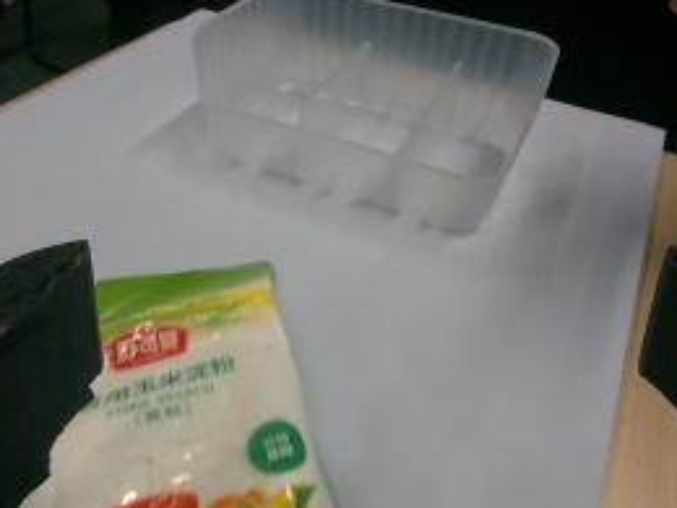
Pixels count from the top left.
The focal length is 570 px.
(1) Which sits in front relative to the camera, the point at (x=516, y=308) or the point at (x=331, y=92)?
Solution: the point at (x=516, y=308)
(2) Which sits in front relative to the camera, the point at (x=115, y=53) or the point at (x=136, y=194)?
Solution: the point at (x=136, y=194)
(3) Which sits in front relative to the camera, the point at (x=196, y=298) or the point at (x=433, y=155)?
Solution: the point at (x=196, y=298)
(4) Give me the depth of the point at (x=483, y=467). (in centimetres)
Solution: around 26.8 centimetres
